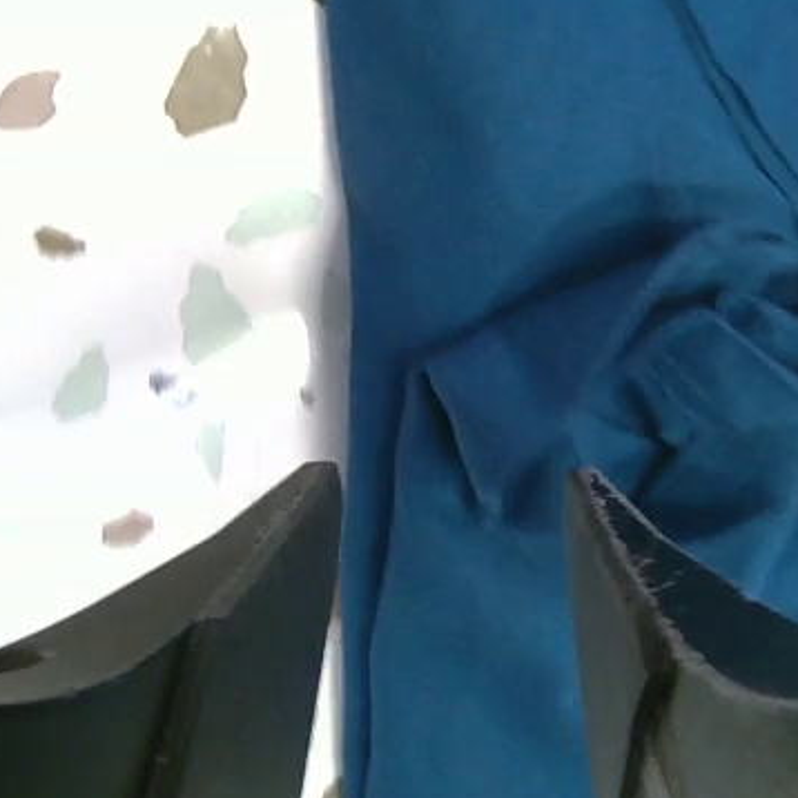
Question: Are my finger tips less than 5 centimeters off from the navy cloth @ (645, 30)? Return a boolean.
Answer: False

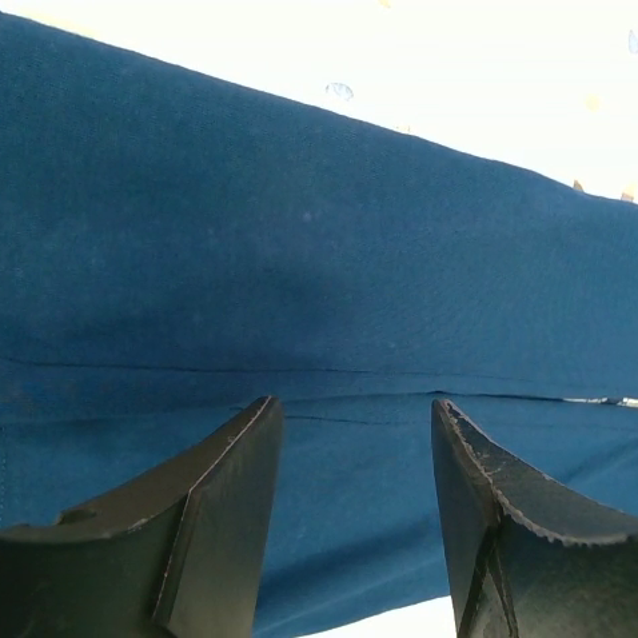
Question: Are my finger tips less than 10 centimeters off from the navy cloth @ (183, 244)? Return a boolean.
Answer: True

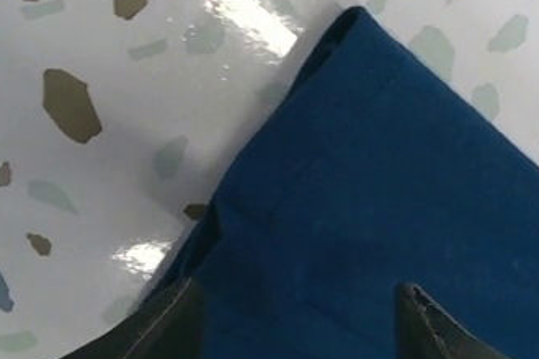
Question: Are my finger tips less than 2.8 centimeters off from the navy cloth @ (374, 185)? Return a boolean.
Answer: False

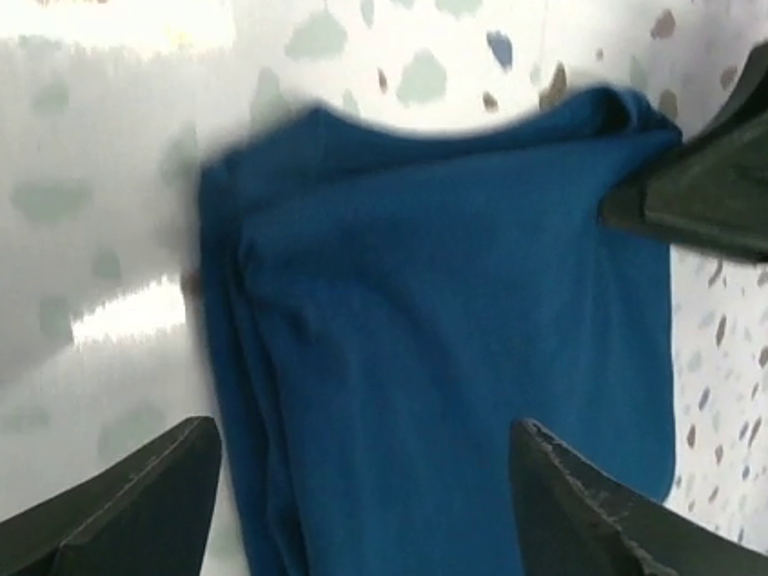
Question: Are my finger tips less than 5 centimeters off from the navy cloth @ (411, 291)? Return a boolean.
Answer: False

